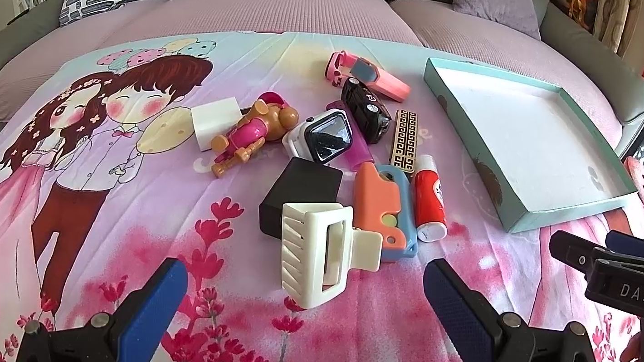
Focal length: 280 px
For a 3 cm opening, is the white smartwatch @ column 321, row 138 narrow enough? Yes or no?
no
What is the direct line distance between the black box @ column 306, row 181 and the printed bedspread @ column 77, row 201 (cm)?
20.0 cm
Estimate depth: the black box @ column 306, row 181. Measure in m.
0.178 m
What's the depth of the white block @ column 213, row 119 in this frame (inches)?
8.6 in
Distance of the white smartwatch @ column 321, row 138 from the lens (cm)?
19.4 cm
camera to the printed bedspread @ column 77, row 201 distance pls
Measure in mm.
183 mm
